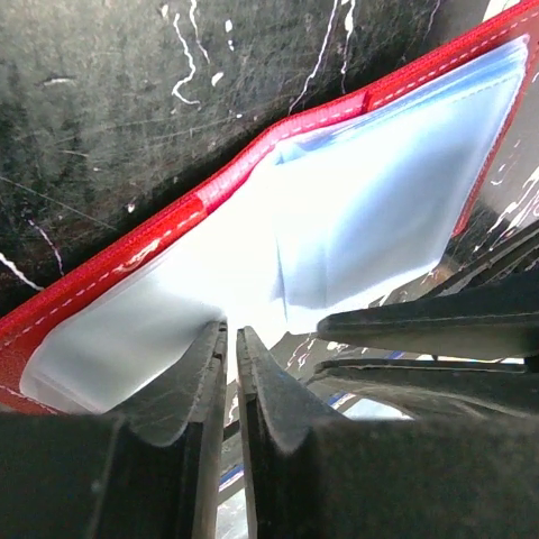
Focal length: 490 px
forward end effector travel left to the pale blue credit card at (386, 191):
22 millimeters
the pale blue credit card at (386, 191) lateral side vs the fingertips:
Right
